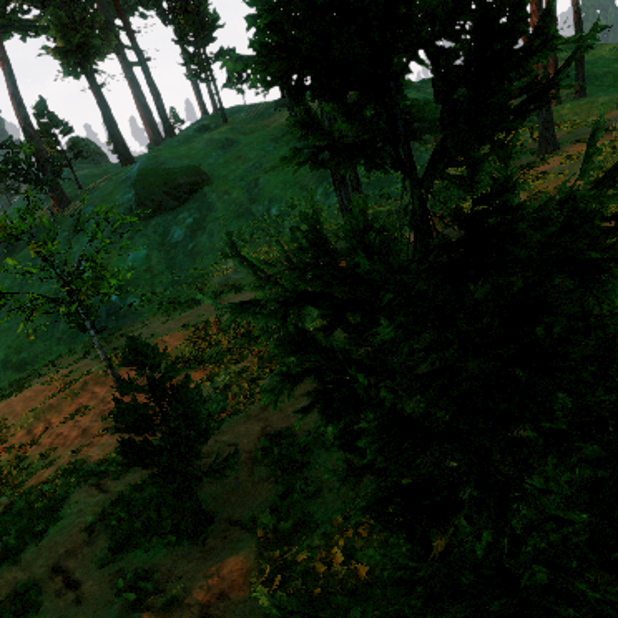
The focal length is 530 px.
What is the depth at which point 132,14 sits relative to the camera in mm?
80244

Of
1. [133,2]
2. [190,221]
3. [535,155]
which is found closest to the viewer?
[535,155]

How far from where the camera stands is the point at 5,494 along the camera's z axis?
1607 cm

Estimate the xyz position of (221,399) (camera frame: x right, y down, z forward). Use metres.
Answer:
(-2.54, 2.85, 16.12)

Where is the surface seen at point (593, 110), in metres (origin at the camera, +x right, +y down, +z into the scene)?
(18.52, -12.48, 34.89)

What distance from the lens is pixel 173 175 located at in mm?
44394

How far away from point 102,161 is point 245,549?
84.0 meters

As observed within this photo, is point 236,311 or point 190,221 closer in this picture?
point 236,311

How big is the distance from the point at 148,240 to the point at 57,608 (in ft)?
118

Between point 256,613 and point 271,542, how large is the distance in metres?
1.30

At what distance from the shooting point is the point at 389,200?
116 ft

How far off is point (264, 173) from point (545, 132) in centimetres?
2139

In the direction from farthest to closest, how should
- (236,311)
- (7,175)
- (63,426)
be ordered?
(7,175) > (63,426) > (236,311)

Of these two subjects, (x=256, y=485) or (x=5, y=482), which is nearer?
(x=256, y=485)

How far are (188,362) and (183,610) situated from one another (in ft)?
49.7

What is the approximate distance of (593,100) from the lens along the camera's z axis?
120 feet

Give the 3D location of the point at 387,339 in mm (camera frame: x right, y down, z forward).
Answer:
(260, 110, 1695)

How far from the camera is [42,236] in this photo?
21.1m

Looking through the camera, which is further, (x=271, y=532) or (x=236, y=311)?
(x=271, y=532)

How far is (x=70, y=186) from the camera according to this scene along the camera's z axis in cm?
6949

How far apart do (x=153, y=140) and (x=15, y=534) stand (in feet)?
244

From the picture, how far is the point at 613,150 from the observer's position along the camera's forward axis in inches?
934

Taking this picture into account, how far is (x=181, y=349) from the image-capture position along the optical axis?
24334mm
